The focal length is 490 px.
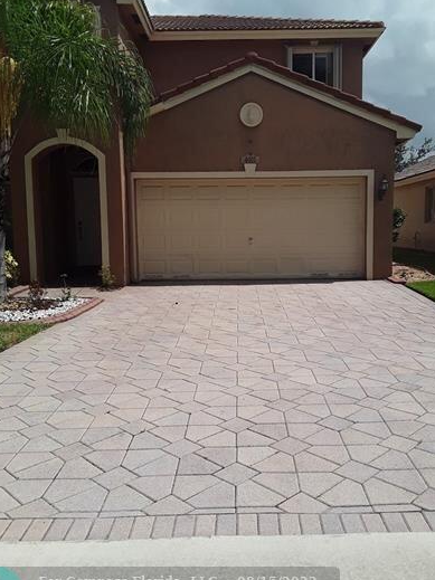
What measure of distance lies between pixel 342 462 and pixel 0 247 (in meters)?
7.75

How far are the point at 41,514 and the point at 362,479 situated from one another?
2.08 m

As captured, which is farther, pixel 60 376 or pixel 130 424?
pixel 60 376

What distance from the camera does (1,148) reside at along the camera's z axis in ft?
29.4

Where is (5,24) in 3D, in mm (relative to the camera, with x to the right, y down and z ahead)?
(-3246, -4069, 7482)

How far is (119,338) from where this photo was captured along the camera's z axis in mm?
7283

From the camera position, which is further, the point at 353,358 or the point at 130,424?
the point at 353,358

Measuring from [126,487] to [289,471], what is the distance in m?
1.12

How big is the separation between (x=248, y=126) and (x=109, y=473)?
32.9 feet

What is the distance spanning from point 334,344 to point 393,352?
2.54 ft

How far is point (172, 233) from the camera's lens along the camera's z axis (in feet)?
41.2

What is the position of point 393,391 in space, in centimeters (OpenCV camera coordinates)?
(177, 102, 495)

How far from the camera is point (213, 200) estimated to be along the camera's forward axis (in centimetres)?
1245

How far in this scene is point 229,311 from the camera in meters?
9.00

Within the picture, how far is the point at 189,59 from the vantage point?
591 inches

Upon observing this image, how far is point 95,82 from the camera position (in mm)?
8285

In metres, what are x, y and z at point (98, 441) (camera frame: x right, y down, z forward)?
(-0.95, 1.22, 4.00)

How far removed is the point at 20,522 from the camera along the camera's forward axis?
303cm

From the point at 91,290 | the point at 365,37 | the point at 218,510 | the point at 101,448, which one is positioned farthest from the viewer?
the point at 365,37

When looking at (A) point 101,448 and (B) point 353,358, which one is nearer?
(A) point 101,448

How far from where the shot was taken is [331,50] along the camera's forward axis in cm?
1486

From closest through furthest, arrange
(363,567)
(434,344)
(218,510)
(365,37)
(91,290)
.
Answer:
1. (363,567)
2. (218,510)
3. (434,344)
4. (91,290)
5. (365,37)

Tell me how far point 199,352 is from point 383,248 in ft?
25.0
